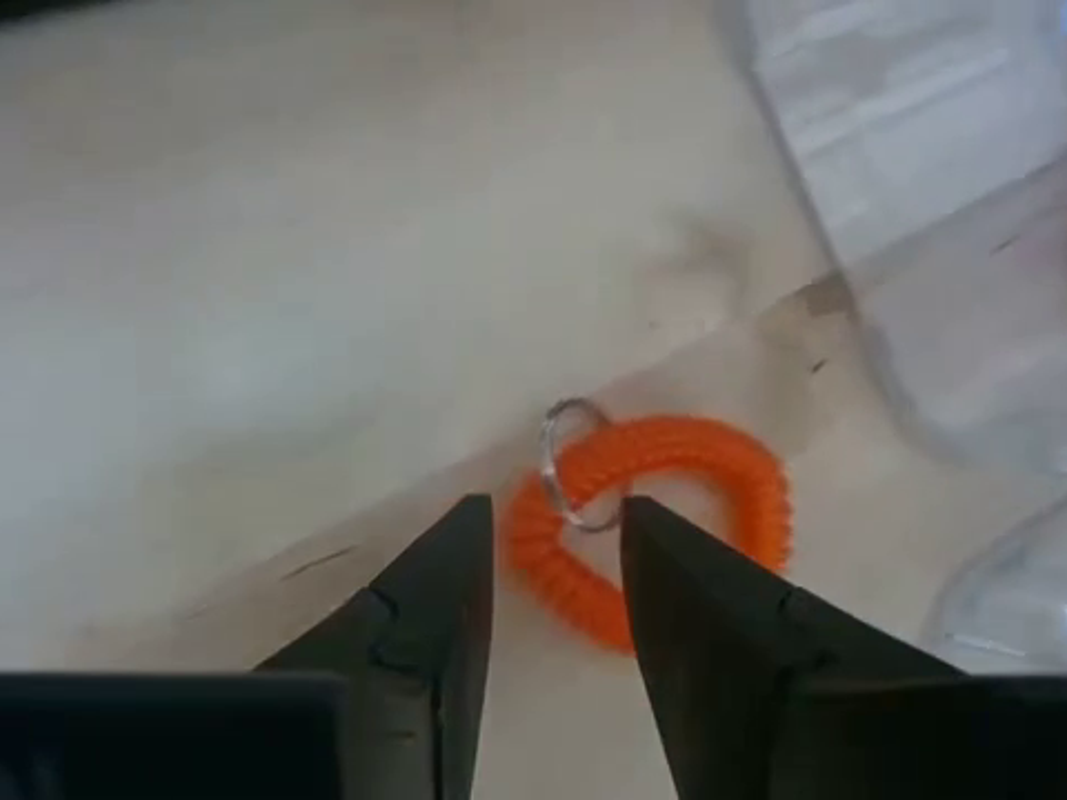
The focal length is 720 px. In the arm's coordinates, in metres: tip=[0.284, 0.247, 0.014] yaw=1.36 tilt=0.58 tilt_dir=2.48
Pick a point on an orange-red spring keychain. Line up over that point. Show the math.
Orange-red spring keychain: pixel (741, 472)
Where the gripper would land: (517, 532)
Offset right in the image ≈ 0.047 m
Offset up in the image ≈ 0.011 m
Image right, in the arm's axes = (cos(yaw), sin(yaw)) = (cos(1.36), sin(1.36)) = (0.209, 0.978)
Image up, in the arm's axes = (-sin(yaw), cos(yaw)) = (-0.978, 0.209)
Move = offset right * image right + offset up * image up = 0.047 * (0.209, 0.978) + 0.011 * (-0.978, 0.209) = (-0.001, 0.048) m
New position = tip + move = (0.284, 0.247) + (-0.001, 0.048) = (0.283, 0.295) m
Length of the move = sqrt((-0.001)^2 + 0.048^2) = 0.048 m
Lined up to begin with (within 0.02 m)? 0.048 >= 0.02, so no
